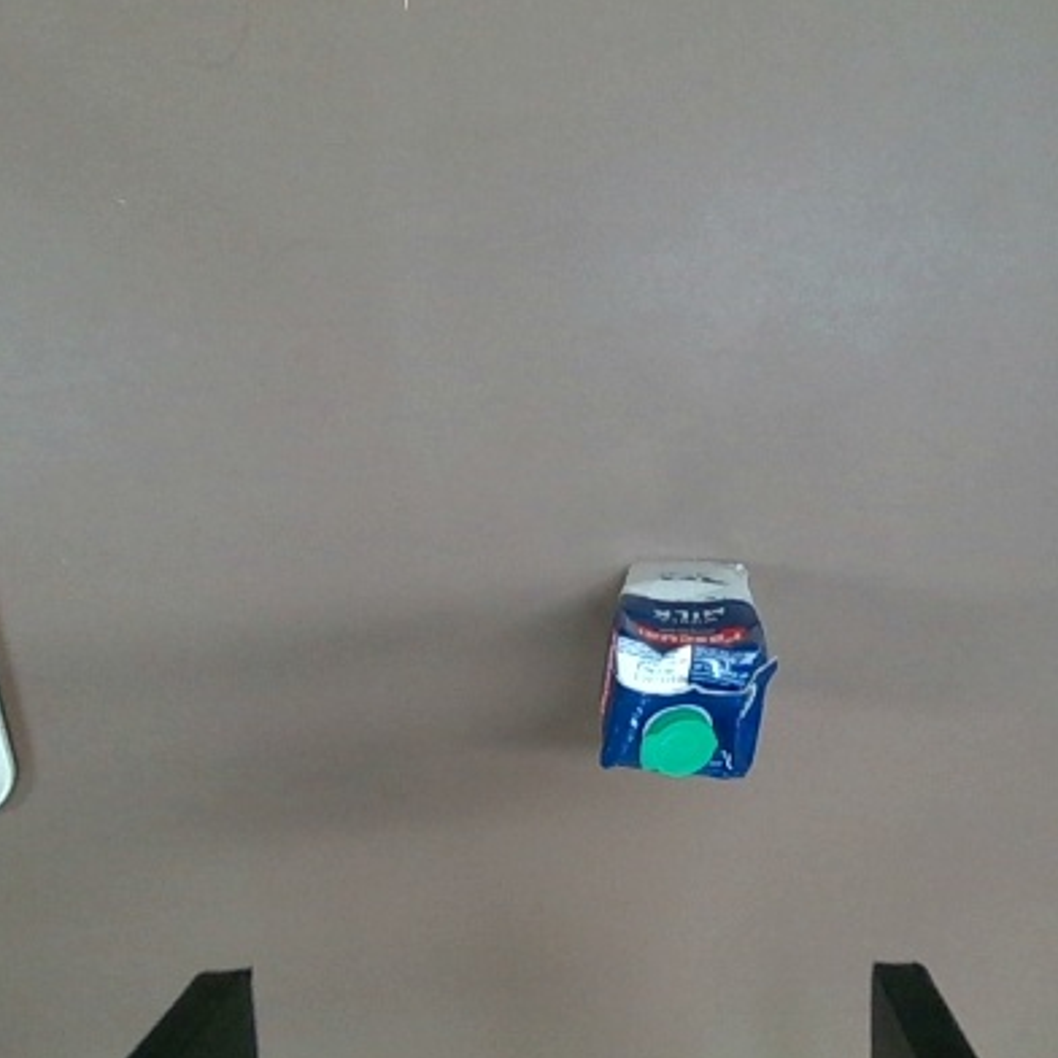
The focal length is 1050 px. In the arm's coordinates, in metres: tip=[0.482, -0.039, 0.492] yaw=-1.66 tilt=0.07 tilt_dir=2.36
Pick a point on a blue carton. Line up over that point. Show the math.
Blue carton: pixel (689, 654)
Going straight down, the gripper lands at: (640, 585)
Offset right in the image ≈ 0.024 m
Offset up in the image ≈ -0.014 m
Image right, in the arm's axes = (cos(yaw), sin(yaw)) = (cos(-1.66), sin(-1.66)) = (-0.089, -0.996)
Image up, in the arm's axes = (-sin(yaw), cos(yaw)) = (0.996, -0.089)
Move = offset right × image right + offset up × image up = 0.024 × (-0.089, -0.996) + (-0.014) × (0.996, -0.089) = (-0.016, -0.023) m
Goal = tip + move = (0.482, -0.039) + (-0.016, -0.023) = (0.466, -0.062) m
Length of the move = √((-0.016)² + (-0.023)²) = 0.028 m
Lined up to begin with (within 0.02 m)? 0.028 ≥ 0.02, so no
